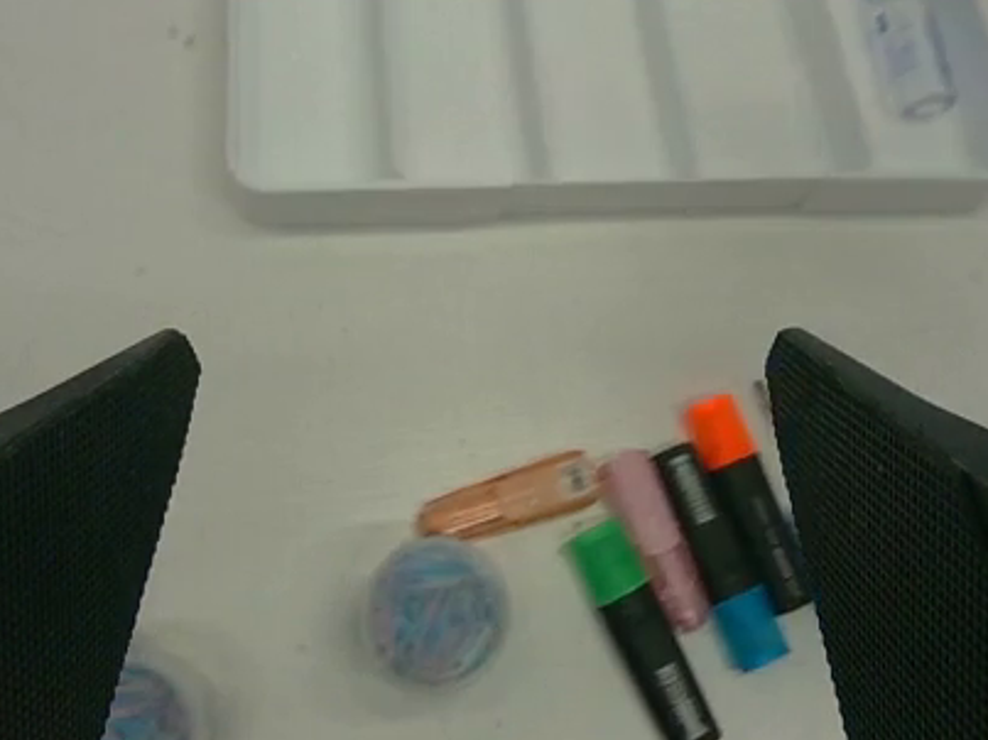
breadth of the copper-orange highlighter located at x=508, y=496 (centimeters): 3
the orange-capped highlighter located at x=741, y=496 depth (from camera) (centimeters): 46
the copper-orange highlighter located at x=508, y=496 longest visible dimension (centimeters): 9
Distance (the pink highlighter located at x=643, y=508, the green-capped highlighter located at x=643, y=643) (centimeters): 6
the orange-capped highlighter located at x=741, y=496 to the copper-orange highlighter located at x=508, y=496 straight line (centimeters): 11
